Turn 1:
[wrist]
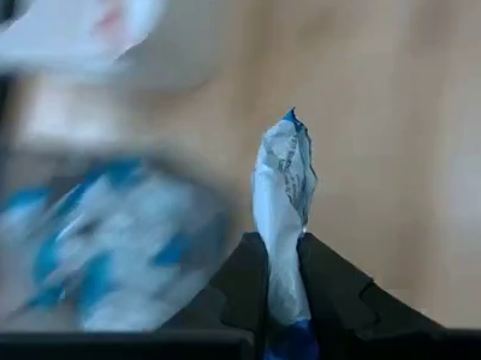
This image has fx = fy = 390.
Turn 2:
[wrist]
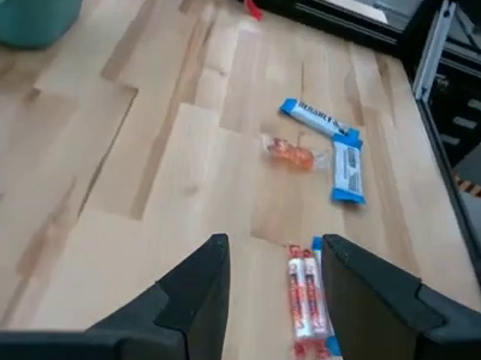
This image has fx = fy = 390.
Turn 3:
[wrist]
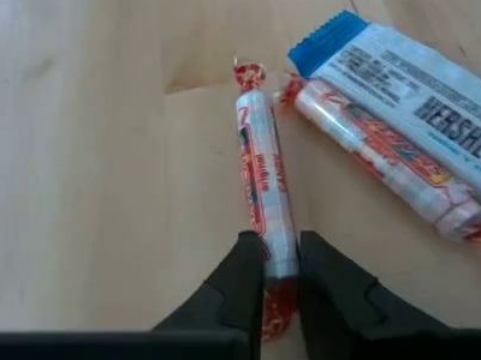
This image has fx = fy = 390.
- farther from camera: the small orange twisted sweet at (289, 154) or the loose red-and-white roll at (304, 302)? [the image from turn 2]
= small orange twisted sweet
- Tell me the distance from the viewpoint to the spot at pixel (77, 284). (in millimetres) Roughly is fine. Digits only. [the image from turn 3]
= 120
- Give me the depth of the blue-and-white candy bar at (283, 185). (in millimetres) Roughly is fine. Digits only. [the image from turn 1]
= 102
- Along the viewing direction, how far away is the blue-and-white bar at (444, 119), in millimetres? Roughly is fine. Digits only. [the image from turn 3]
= 113
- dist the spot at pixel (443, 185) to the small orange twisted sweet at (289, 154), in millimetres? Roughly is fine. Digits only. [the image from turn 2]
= 200
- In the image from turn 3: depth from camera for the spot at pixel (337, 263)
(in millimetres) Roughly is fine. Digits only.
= 84
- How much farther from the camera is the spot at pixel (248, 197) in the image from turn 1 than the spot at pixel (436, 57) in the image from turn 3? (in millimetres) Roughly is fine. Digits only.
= 133
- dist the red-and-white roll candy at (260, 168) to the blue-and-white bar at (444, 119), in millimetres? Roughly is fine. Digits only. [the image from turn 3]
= 55
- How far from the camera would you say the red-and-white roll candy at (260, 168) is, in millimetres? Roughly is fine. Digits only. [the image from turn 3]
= 113
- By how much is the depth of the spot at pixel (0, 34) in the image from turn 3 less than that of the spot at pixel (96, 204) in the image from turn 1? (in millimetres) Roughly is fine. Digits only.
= 87
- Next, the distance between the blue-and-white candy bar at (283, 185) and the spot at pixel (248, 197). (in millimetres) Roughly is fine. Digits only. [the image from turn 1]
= 153
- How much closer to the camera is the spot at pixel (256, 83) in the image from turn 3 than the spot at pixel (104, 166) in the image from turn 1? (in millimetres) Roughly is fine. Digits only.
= 150
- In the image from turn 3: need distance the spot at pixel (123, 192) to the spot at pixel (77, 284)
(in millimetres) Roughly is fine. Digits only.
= 33
